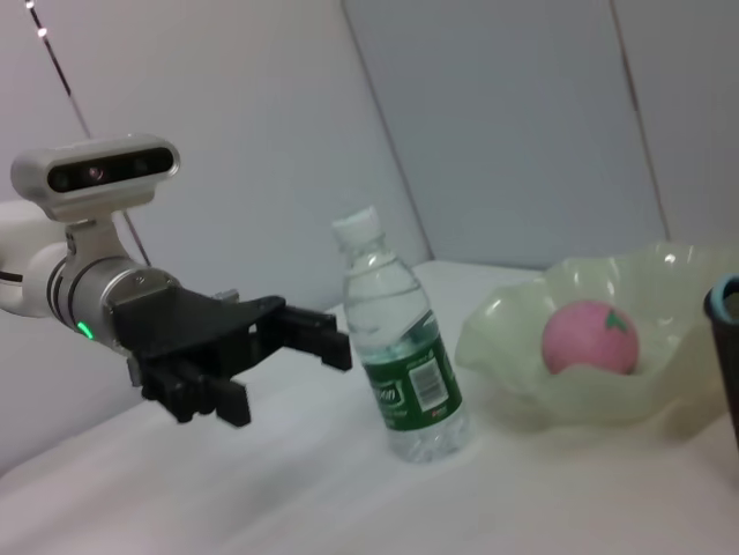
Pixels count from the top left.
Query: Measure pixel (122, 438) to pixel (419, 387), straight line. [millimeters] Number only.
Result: 420
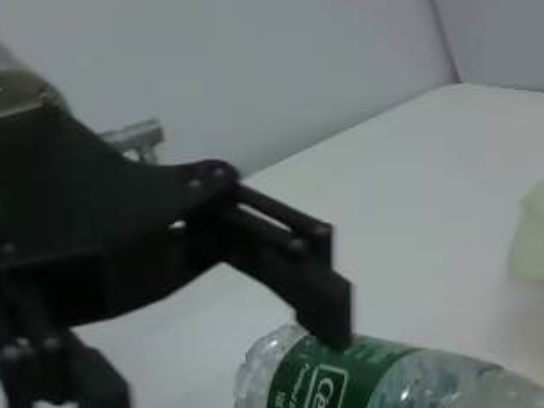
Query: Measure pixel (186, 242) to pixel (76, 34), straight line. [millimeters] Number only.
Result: 554
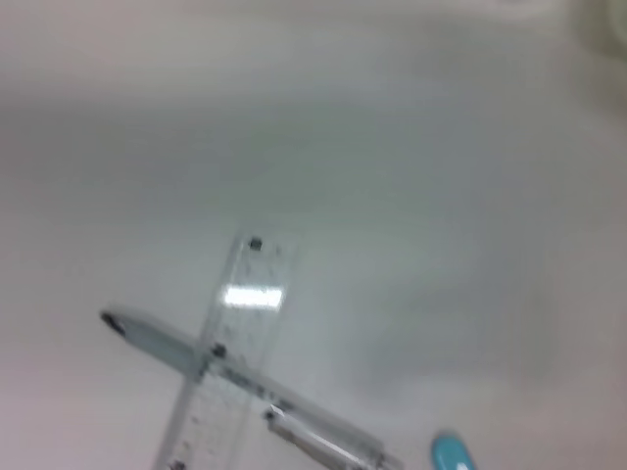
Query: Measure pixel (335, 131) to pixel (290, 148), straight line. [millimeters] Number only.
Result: 25
